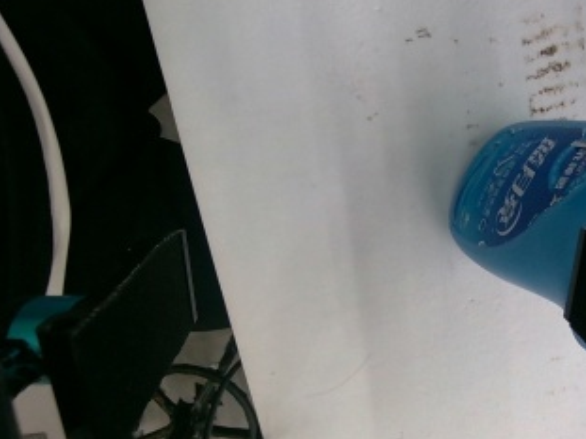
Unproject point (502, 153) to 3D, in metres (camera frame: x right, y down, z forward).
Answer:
(0.118, -0.037, 0.220)

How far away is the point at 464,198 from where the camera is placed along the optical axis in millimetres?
246

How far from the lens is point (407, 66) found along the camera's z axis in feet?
0.820

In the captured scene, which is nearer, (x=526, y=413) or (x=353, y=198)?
(x=353, y=198)

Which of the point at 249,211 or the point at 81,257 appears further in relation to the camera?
the point at 81,257

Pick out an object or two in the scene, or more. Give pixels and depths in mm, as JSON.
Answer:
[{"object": "bottle", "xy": [539, 196], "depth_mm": 170}]

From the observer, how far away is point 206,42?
25.8 cm

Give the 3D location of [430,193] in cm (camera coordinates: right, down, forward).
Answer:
(9.2, -1.8, 26.5)

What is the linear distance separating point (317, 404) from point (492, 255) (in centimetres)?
17.7

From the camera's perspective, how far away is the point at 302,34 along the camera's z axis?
9.91 inches

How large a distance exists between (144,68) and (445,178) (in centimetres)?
26.9

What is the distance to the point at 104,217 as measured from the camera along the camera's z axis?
383 mm

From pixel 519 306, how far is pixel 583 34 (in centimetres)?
18.3

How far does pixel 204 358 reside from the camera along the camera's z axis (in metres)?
1.035

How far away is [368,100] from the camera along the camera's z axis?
0.256 metres

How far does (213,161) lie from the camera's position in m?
0.271

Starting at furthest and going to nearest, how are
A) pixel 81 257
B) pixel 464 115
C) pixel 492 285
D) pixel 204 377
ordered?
pixel 204 377
pixel 81 257
pixel 492 285
pixel 464 115

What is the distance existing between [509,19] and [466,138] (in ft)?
0.249
